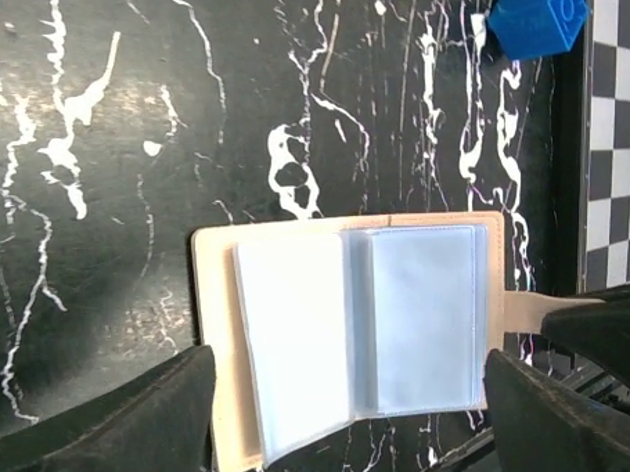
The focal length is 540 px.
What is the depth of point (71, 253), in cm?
18.3
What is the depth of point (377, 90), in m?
0.266
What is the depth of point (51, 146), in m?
0.175
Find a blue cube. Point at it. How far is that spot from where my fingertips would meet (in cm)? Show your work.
Where the fingertips would meet: at (348, 361), depth: about 14.9 cm
Blue cube: at (539, 14), depth: about 28.9 cm
Ahead = object depth - fingertip depth = 28.9 - 14.9 = 14.0 cm
Right of the fingertips: about 10.1 cm
Down from the fingertips: about -16.9 cm
Total distance = sqrt(ahead^2 + right^2 + down^2) = sqrt(14.0^2 + 10.1^2 + (-16.9)^2) = 24.2 cm
